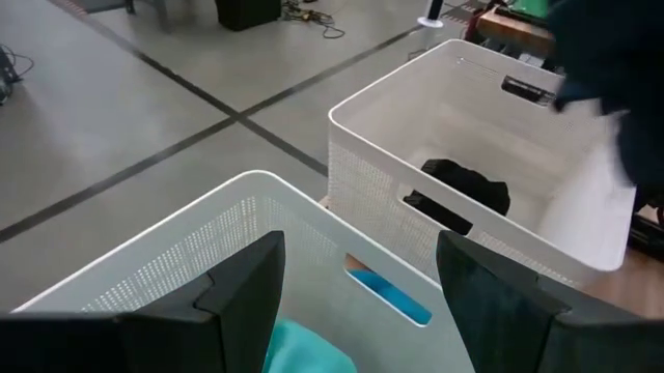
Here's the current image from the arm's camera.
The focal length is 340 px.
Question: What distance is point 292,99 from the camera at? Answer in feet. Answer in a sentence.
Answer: I'd estimate 8.1ft.

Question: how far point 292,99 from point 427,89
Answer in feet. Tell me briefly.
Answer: Approximately 6.6ft.

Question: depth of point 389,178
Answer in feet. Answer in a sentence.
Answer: I'd say 1.1ft.

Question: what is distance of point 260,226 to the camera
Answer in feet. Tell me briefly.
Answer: Approximately 1.1ft.

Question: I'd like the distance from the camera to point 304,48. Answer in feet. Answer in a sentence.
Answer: I'd estimate 10.2ft.

